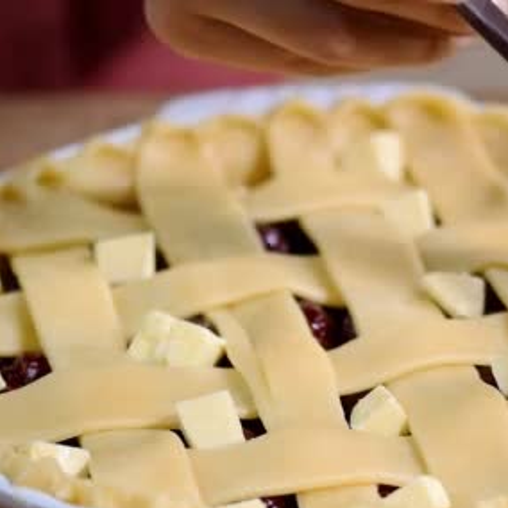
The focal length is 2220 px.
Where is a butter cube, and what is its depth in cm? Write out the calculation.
Location: (174, 342)
Opposite edges: (131, 338), (224, 347)
Size in pixels = sqrt((224 - 131)^2 + (347 - 338)^2) = 93 px
True size ≈ 2.5 cm
Depth = focal length * true size / size in pixels = 2220 * 2.5 / 93 = 59.7 cm
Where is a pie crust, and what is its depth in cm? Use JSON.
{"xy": [378, 301], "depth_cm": 62.8}
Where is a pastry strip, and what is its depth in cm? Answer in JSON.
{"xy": [101, 399], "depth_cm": 58.4}
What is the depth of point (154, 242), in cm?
65.8
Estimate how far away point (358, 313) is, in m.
0.623
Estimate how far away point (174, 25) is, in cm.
62.1
